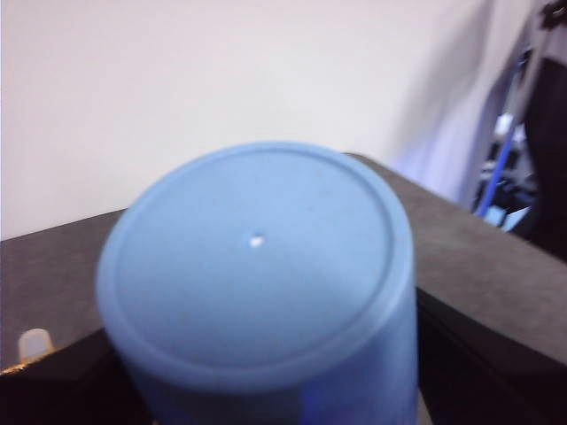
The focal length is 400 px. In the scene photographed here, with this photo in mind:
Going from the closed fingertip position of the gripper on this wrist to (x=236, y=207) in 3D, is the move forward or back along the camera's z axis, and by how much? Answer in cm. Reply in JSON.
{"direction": "back", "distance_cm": 4.8}

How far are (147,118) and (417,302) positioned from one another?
23.25 inches

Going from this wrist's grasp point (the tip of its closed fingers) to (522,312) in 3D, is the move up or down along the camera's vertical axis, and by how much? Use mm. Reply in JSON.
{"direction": "down", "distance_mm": 114}

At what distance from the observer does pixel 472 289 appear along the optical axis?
603 mm

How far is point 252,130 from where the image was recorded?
729mm

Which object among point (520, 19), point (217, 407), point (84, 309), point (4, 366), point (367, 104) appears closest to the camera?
point (217, 407)

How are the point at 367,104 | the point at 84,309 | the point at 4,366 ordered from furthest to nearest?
1. the point at 367,104
2. the point at 84,309
3. the point at 4,366

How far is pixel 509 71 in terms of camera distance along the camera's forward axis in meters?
1.066

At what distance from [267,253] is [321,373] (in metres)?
0.024

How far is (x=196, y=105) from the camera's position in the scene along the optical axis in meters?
0.649

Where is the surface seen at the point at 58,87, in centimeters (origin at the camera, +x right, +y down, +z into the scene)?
(-30.6, -16.6, 53.4)

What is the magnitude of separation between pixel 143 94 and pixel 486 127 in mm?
951

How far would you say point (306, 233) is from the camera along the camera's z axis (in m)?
0.080

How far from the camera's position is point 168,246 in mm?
80

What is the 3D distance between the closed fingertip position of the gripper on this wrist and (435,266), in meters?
0.566

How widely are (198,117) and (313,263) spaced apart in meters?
0.628

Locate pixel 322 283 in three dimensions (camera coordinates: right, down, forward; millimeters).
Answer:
(6, 13, 73)

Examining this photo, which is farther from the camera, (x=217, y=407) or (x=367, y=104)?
(x=367, y=104)

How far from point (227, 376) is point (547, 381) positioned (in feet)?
0.173

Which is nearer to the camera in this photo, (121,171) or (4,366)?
(4,366)

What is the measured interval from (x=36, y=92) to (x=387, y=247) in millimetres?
589

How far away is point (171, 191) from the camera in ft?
0.290

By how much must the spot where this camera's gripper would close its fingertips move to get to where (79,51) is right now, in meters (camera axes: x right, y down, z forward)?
(-0.274, -0.237, 0.393)

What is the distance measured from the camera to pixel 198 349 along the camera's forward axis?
0.067 m

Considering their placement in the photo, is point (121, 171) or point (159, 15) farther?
point (121, 171)

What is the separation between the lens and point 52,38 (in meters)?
0.502

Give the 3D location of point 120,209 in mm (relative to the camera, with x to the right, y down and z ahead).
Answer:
(-281, -6, 668)
